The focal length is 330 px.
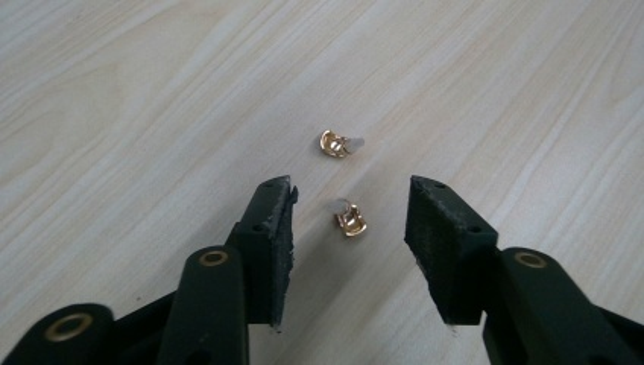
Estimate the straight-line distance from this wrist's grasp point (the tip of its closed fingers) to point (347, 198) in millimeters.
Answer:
24

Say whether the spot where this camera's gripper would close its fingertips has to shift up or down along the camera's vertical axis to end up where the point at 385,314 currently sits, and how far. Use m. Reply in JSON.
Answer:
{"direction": "down", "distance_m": 0.043}

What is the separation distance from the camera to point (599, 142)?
0.150 m

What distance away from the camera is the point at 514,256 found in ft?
0.226

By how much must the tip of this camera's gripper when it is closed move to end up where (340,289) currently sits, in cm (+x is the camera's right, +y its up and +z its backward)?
(-0.2, -3.4, -1.5)

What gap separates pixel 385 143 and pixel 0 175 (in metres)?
0.159

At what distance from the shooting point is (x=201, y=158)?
139 millimetres

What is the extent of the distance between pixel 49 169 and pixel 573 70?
0.790ft

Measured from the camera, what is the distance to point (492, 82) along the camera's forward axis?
15.5cm

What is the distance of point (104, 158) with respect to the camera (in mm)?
137

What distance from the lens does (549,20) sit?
0.545ft

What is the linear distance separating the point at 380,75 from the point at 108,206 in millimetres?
130

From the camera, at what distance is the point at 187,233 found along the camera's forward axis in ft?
0.430

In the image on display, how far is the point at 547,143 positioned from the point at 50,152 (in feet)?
0.708

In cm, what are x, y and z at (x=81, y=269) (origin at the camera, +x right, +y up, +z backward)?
(-9.3, -3.4, -12.6)

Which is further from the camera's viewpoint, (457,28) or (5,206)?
(457,28)

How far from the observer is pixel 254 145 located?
14.2cm

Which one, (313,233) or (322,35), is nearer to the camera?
(313,233)

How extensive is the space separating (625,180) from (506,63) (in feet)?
0.242

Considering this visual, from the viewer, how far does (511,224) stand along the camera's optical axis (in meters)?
0.138

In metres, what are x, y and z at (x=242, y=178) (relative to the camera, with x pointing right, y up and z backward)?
(-0.033, 0.002, -0.138)

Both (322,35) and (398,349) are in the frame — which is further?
(322,35)

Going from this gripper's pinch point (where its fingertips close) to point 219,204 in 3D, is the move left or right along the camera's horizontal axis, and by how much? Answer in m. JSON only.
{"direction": "left", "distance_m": 0.052}

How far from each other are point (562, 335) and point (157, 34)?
180 millimetres

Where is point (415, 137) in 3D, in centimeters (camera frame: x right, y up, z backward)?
(4.1, 2.0, -14.6)
